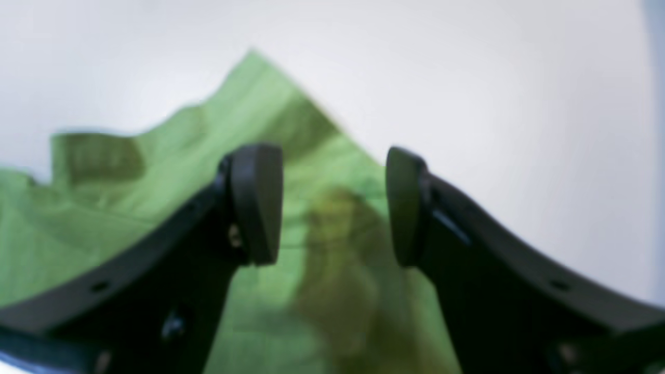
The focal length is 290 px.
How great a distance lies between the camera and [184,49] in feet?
0.557

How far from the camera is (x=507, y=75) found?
15.2cm

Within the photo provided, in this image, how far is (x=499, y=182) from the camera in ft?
0.467

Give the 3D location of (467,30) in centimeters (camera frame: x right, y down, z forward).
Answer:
(7.5, -8.8, 15.8)

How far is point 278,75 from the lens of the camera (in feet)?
0.531

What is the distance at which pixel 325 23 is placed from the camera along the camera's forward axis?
16.6 centimetres

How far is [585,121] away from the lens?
0.144 meters

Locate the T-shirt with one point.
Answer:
(157, 181)

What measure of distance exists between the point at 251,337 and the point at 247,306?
0.015 meters

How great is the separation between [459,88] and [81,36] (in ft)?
0.763

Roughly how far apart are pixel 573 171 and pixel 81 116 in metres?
0.272

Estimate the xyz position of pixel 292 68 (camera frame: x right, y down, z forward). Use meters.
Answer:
(-0.023, -0.068, 0.162)

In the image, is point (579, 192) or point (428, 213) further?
point (579, 192)

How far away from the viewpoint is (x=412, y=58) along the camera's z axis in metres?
0.158

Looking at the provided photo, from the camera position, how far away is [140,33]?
0.572ft

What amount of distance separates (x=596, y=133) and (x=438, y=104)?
79 millimetres

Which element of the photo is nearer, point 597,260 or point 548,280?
point 548,280

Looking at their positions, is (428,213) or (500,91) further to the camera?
(500,91)
